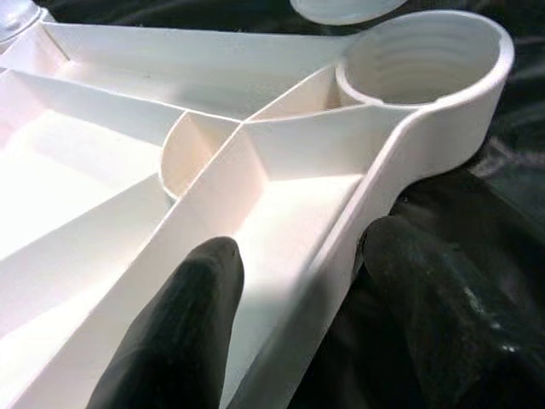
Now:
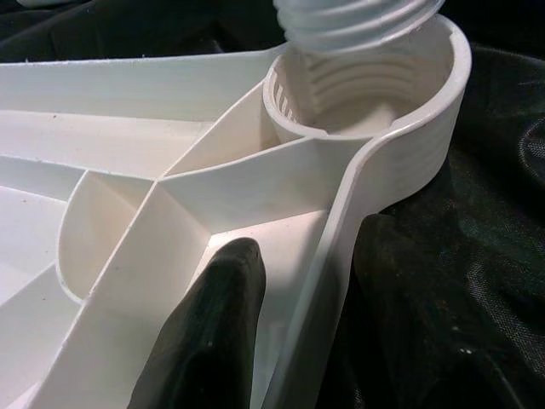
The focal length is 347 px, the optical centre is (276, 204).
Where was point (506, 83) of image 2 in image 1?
out of view
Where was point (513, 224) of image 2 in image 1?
out of view
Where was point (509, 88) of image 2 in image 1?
out of view
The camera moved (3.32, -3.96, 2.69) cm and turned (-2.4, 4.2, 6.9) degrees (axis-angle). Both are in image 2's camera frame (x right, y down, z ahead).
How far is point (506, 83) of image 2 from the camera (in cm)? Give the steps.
Same point in image 1: out of view, so can't triangulate
Estimated depth ≈ 12.5 cm
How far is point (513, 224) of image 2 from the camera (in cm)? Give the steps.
Same point in image 1: out of view, so can't triangulate
Estimated depth ≈ 9.9 cm
